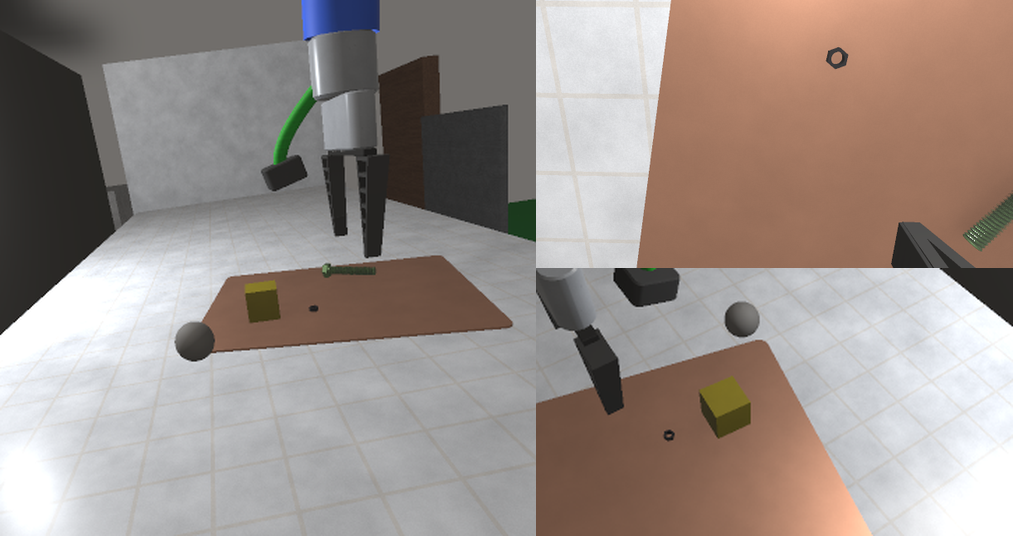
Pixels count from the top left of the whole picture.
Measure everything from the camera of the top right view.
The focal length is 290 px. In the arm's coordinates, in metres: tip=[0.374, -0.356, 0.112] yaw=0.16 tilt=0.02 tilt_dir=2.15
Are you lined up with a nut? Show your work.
Nut: pixel (841, 62)
Going straight down, the gripper lands at: (737, 130)
Gap right in the image ≈ 0.055 m
Gap up in the image ≈ 0.041 m
Image right, in the arm's axes = (cos(yaw), sin(yaw)) = (cos(0.16), sin(0.16)) = (0.987, 0.159)
Image up, in the arm's axes = (-sin(yaw), cos(yaw)) = (-0.159, 0.987)
Move = gap right × image right + gap up × image up = 0.055 × (0.987, 0.159) + 0.041 × (-0.159, 0.987) = (0.048, 0.049) m
Target = tip + move = (0.374, -0.356) + (0.048, 0.049) = (0.422, -0.307) m
Length of the move = √(0.048² + 0.049²) = 0.069 m
Lined up (within 0.02 m)? 0.069 ≥ 0.02, so no
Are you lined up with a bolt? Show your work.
Bolt: pixel (998, 218)
Going straight down, the gripper lands at: (737, 130)
Gap right in the image ≈ 0.149 m
Gap up in the image ≈ -0.044 m
Image right, in the arm's axes = (cos(yaw), sin(yaw)) = (cos(0.16), sin(0.16)) = (0.987, 0.159)
Image up, in the arm's axes = (-sin(yaw), cos(yaw)) = (-0.159, 0.987)
Move = gap right × image right + gap up × image up = 0.149 × (0.987, 0.159) + (-0.044) × (-0.159, 0.987) = (0.154, -0.020) m
Target = tip + move = (0.374, -0.356) + (0.154, -0.020) = (0.528, -0.376) m
Length of the move = √(0.154² + (-0.020)²) = 0.155 m
Lined up (within 0.02 m)? 0.155 ≥ 0.02, so no
